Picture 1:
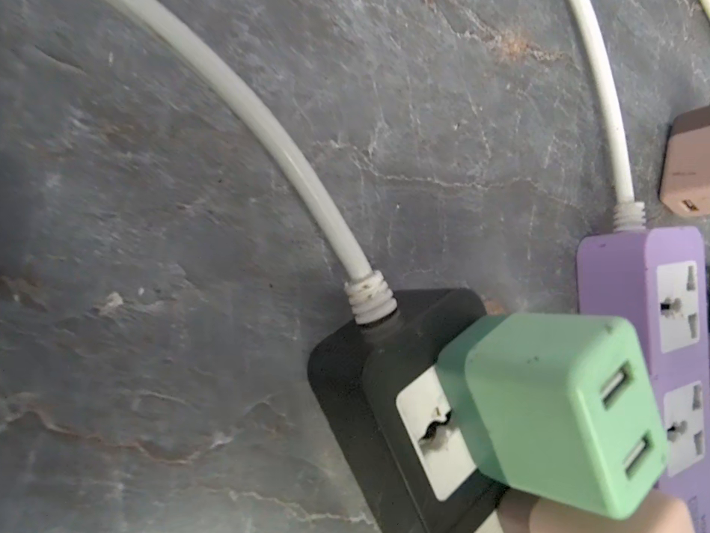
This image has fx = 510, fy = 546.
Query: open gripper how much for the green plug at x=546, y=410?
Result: 49 millimeters.
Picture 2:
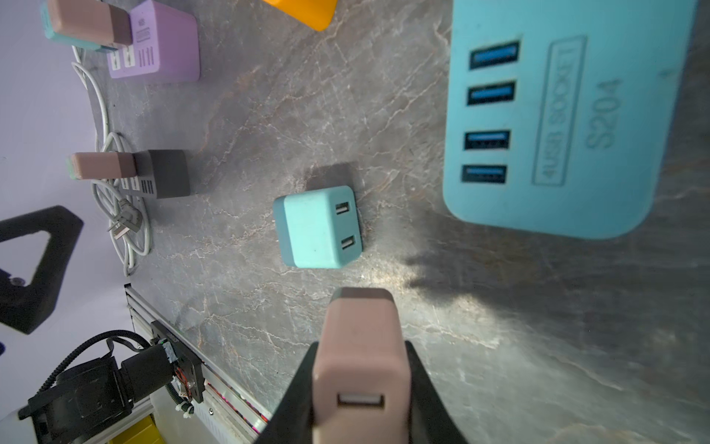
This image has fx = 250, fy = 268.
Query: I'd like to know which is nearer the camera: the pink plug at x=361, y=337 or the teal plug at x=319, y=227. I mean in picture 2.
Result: The pink plug.
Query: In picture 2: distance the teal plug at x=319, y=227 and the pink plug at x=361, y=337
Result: 67 millimeters.
